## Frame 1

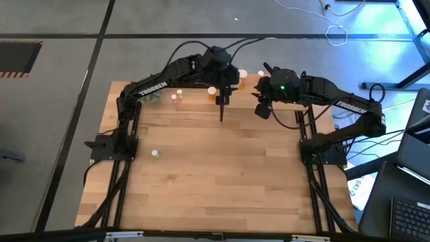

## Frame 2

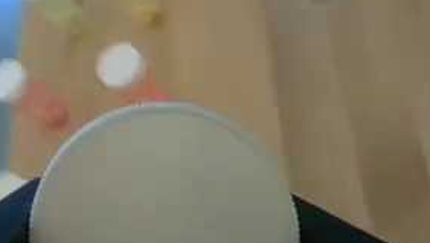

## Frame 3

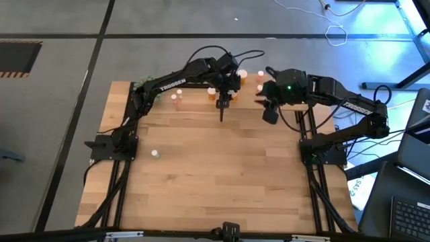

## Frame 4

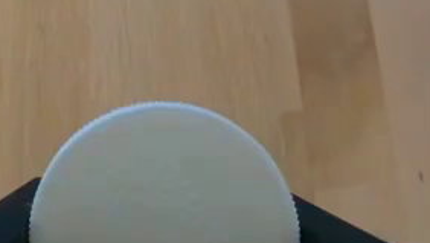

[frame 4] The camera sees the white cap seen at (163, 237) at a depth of 8.7cm.
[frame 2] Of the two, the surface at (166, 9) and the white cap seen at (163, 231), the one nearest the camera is the white cap seen at (163, 231).
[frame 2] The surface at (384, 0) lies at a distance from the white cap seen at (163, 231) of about 44.2cm.
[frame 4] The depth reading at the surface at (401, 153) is 31.8cm.
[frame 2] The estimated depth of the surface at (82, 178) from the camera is 9.1cm.
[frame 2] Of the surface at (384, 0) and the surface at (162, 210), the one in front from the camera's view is the surface at (162, 210).
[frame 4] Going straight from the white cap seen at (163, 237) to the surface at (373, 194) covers 24.7cm.
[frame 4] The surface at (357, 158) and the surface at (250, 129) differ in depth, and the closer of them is the surface at (250, 129).
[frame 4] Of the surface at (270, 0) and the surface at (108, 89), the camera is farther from the surface at (270, 0).
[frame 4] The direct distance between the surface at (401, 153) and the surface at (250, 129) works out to 17.7cm.
